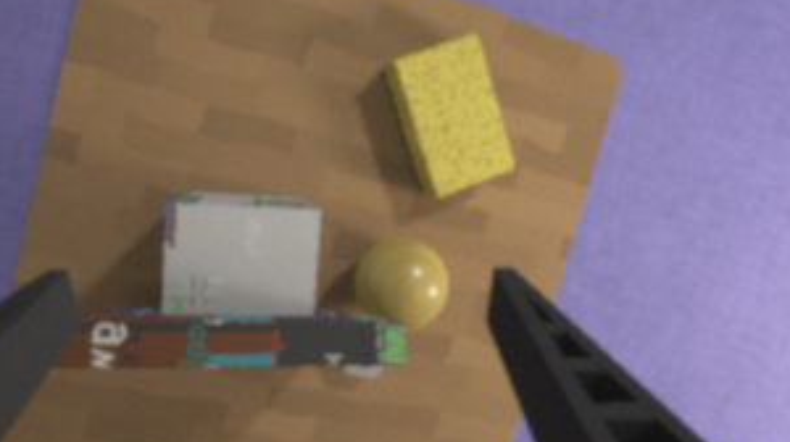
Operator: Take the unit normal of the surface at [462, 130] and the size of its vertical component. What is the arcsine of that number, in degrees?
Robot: 90 deg
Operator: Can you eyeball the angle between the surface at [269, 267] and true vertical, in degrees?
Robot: 90 deg
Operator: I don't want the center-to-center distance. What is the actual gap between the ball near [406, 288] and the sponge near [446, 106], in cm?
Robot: 2.9 centimetres
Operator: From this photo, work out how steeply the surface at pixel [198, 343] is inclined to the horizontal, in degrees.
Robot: 14 deg
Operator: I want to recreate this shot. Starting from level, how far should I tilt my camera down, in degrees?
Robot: 72 deg
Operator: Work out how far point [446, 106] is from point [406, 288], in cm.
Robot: 11.1 centimetres
